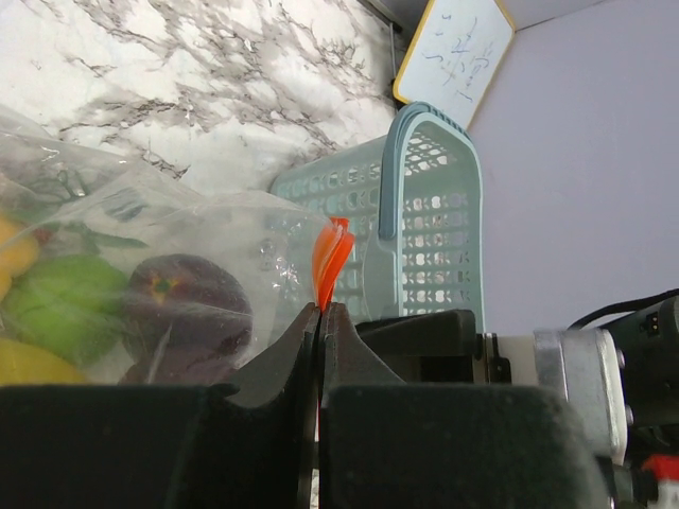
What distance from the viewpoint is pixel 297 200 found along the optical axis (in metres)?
0.400

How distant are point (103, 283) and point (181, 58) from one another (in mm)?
206

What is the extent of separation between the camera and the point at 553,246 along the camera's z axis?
2.515 ft

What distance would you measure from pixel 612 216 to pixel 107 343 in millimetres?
768

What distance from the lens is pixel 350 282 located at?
34.6 centimetres

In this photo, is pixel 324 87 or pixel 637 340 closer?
pixel 637 340

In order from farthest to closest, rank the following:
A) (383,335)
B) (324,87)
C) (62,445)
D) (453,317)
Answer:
(324,87) → (383,335) → (453,317) → (62,445)

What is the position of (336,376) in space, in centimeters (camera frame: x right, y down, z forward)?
(-0.1, 2.2, 8.0)

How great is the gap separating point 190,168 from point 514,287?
660 mm

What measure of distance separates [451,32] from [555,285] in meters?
0.477

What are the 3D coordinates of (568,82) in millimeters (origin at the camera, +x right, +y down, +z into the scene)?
(405, -321, 742)

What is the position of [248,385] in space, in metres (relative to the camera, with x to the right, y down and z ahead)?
(-0.017, 0.023, 0.076)

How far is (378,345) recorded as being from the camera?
0.716ft

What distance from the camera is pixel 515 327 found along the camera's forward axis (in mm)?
812

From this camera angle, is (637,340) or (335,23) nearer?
(637,340)

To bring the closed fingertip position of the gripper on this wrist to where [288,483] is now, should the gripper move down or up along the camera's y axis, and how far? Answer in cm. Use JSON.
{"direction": "down", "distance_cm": 1.7}

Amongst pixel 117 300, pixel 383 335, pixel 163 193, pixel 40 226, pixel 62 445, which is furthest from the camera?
pixel 163 193

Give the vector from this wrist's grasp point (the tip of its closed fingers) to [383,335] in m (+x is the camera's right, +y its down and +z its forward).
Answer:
(0.028, 0.021, 0.069)

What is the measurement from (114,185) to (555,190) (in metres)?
0.725

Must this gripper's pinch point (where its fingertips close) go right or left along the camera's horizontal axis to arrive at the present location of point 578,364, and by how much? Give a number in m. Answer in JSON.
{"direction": "right", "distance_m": 0.089}

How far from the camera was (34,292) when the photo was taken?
26.5cm

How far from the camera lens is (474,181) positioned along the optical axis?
0.458 m

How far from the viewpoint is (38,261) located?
269mm

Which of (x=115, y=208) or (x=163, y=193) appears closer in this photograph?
(x=115, y=208)

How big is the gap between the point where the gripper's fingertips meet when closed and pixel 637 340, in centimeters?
15.7

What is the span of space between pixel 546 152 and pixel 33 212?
78.5cm

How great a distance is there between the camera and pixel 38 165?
272mm
